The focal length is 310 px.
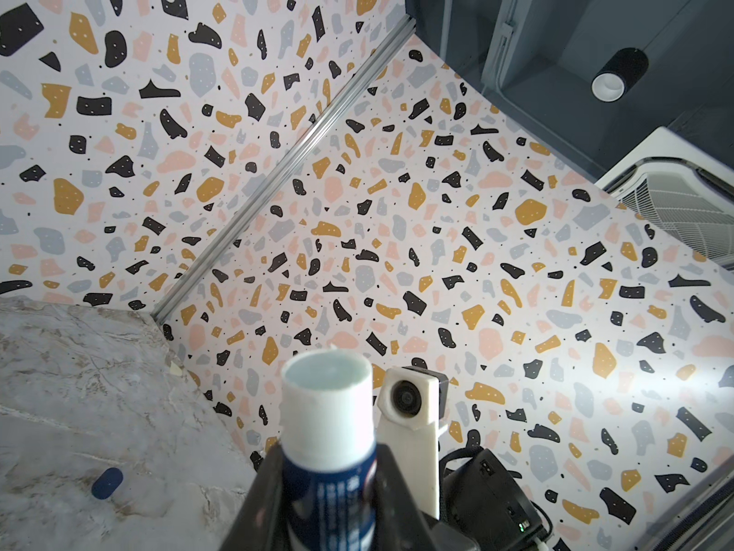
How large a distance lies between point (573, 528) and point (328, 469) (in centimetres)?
77.7

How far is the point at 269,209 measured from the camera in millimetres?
785

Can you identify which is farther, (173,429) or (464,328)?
(464,328)

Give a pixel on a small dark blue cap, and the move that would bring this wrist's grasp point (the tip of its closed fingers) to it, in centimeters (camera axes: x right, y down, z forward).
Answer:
[106, 482], offset (-32.1, 19.1, 25.5)

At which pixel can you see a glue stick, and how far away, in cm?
(329, 430), 6.9 cm

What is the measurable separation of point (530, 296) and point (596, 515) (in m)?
0.396

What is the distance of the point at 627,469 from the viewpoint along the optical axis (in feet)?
2.015

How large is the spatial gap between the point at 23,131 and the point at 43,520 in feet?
1.453

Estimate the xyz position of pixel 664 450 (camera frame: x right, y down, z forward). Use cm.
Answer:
(54.1, 30.2, 61.4)

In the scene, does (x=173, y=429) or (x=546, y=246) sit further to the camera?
(x=546, y=246)

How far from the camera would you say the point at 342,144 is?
79.3cm

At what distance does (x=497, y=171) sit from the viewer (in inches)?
30.15

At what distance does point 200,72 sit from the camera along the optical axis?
496mm

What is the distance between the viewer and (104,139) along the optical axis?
44.2cm

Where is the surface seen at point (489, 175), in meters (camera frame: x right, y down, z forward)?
(0.280, -0.215, 0.765)

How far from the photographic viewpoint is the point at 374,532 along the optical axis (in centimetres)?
7.0

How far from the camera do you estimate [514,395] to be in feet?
2.187

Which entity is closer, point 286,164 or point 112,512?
point 112,512

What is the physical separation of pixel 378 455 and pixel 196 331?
81.0cm
